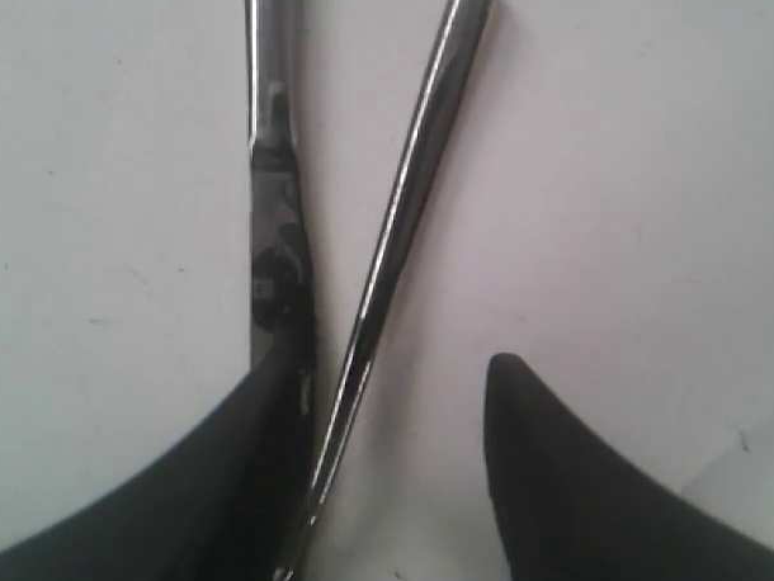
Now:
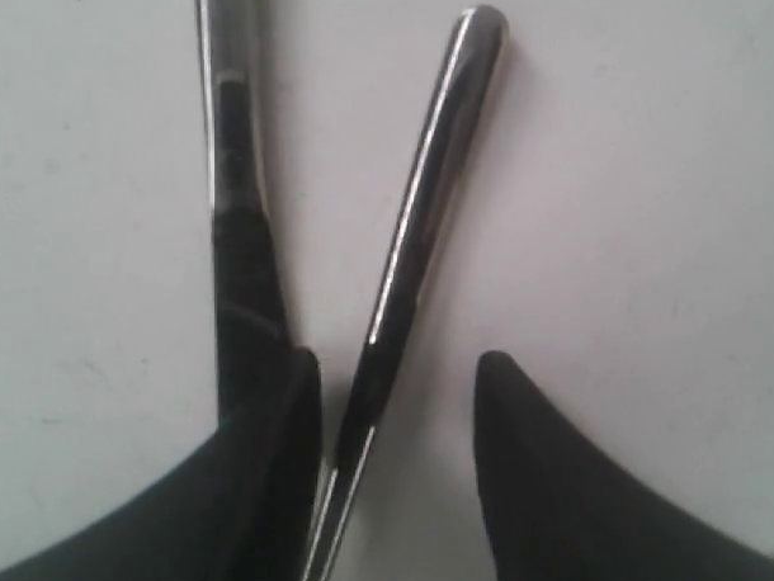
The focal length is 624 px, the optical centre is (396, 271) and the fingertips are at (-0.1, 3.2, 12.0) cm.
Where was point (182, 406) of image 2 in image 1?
[217, 313]
